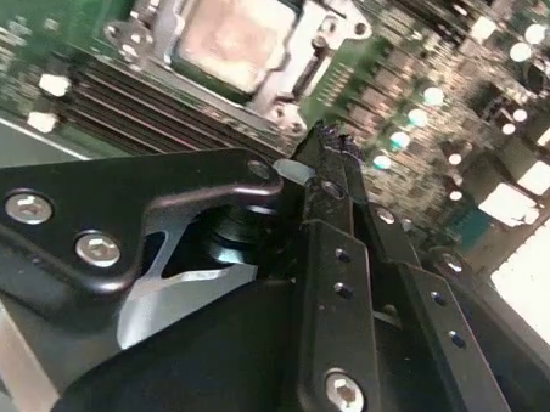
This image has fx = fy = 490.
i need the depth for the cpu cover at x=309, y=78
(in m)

Approximately 0.218 meters.

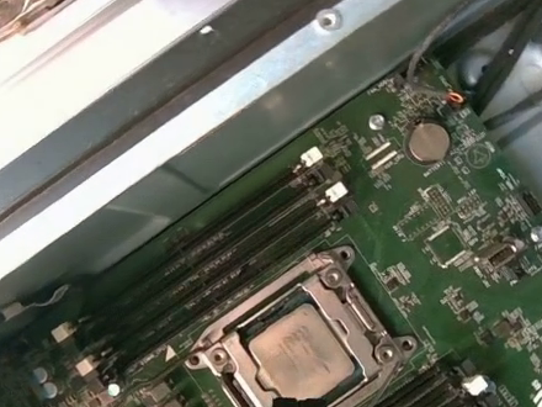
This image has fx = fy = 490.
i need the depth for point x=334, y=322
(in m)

Approximately 0.240 meters.

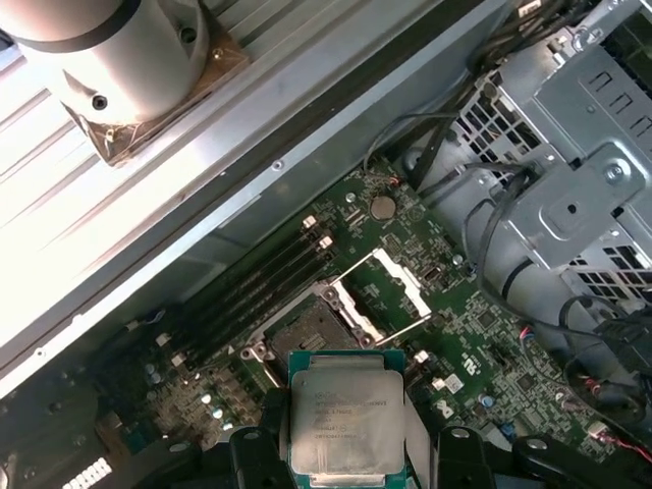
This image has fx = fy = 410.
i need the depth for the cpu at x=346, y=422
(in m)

Approximately 0.152 meters.

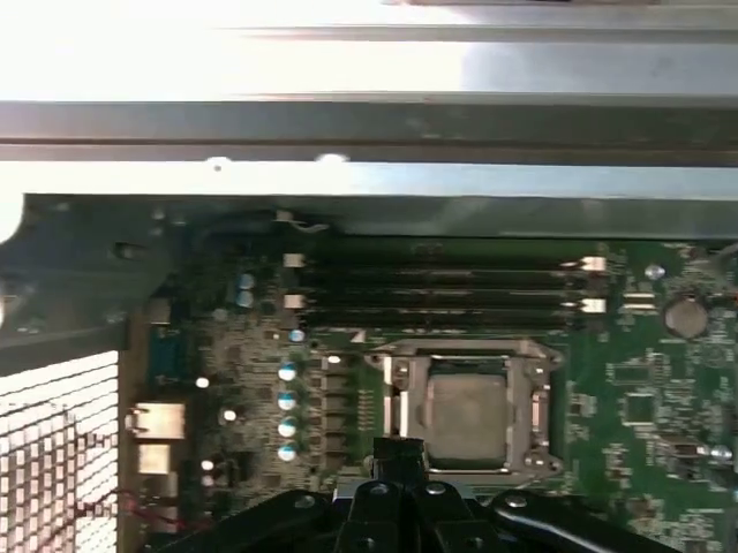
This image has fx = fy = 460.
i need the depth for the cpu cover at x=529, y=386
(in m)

Approximately 0.233 meters.

